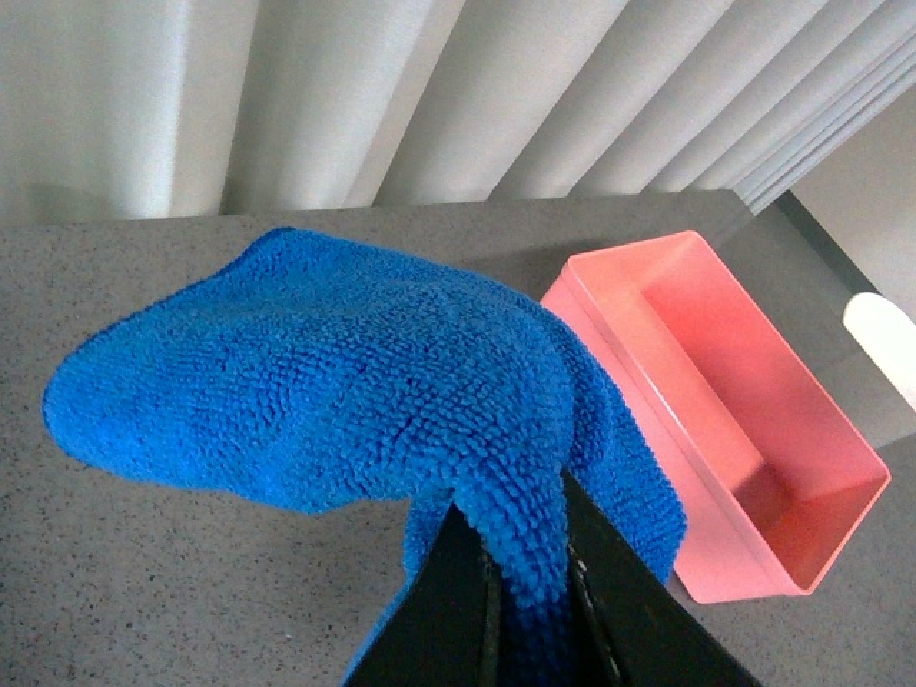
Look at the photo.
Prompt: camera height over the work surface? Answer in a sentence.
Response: The lens's height over the work surface is 379 mm.

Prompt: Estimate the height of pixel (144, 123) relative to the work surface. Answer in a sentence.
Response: Measured up from the work surface, pixel (144, 123) is at 93 mm.

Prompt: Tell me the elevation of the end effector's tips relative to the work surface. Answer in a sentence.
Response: The fingertips are 297 mm off the work surface.

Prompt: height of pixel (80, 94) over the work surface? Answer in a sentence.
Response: Measured up from the work surface, pixel (80, 94) is at 95 mm.

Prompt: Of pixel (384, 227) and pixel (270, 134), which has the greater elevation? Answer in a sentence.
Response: The one that's higher is pixel (270, 134).

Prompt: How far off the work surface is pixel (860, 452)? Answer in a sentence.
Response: Pixel (860, 452) is 103 mm above the work surface.

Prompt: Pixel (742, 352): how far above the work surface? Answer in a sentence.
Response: Pixel (742, 352) is 74 mm above the work surface.

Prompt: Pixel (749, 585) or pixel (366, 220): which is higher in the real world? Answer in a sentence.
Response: Of pixel (749, 585) and pixel (366, 220), pixel (749, 585) is higher.

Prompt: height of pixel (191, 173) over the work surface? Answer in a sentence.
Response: Measured up from the work surface, pixel (191, 173) is at 56 mm.

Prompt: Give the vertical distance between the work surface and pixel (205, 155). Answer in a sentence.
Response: Measured up from the work surface, pixel (205, 155) is at 72 mm.

